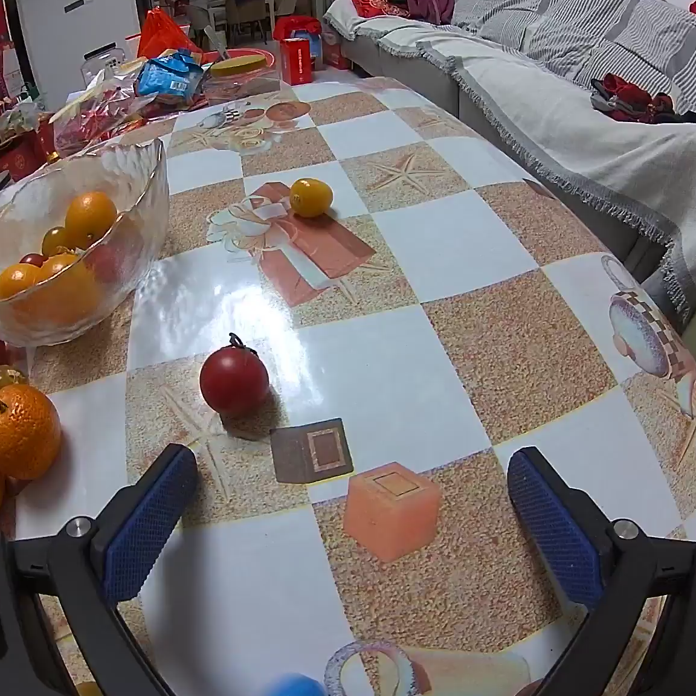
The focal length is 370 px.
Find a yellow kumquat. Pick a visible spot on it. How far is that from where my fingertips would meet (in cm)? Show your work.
Where the fingertips would meet: pixel (350, 438), depth ≈ 13.1 cm
Yellow kumquat: pixel (310, 197), depth ≈ 17.8 cm
Forward = object depth − fingertip depth = 17.8 − 13.1 = 4.7 cm
Right of the fingertips ≈ -2.0 cm
Down from the fingertips ≈ -10.7 cm
Distance = √(forward² + right² + down²) = √(4.7² + (-2.0)² + (-10.7)²) = 11.9 cm
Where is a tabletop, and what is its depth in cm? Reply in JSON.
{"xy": [467, 243], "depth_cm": 16.8}
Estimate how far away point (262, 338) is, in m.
0.142
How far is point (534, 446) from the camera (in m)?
0.111
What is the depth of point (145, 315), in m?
0.149
